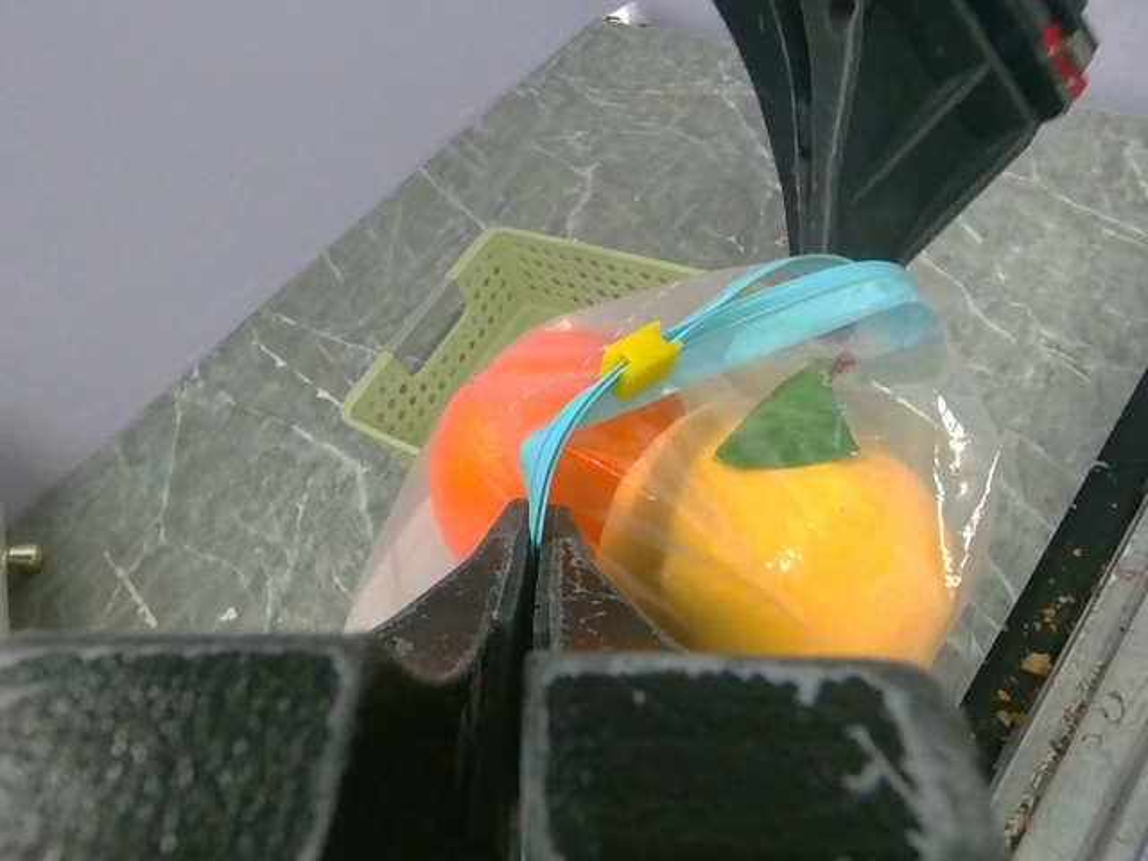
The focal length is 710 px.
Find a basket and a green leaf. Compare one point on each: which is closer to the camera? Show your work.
Basket: at (515, 278), depth ~ 60.6 cm
Green leaf: at (795, 429), depth ~ 13.9 cm
Comparison: 13.9 < 60.6
Closer to the camera: green leaf
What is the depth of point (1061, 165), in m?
0.580
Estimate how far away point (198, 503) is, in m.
0.601
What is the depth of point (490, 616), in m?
0.083
